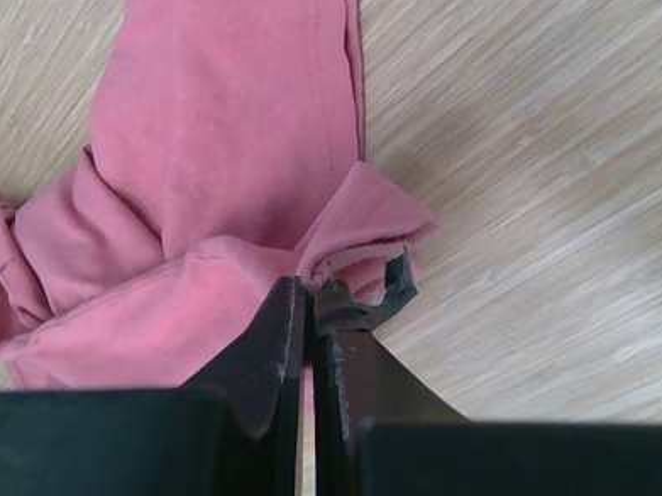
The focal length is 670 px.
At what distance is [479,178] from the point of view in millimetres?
269

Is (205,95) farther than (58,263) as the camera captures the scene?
No

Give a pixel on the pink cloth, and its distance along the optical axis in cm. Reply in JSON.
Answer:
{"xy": [220, 144], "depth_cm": 31.5}

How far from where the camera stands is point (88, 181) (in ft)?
1.157

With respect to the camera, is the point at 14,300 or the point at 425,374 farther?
the point at 14,300

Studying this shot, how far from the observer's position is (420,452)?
0.034 metres

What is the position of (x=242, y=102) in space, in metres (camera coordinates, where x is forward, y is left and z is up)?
(0.312, 0.042, 0.069)

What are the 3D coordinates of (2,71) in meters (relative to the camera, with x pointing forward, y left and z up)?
(0.414, 0.210, 0.113)

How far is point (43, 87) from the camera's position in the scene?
0.397 m

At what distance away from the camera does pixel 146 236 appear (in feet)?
1.115

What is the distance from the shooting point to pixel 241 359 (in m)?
0.095

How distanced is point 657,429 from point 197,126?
0.298 m

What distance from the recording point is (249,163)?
1.028 feet

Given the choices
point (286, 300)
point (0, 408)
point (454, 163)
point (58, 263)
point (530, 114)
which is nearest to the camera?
point (0, 408)

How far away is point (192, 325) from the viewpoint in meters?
0.325

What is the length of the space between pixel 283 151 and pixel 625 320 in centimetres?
16.2

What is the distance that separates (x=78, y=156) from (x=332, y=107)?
0.608 feet

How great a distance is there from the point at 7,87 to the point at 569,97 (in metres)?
0.346
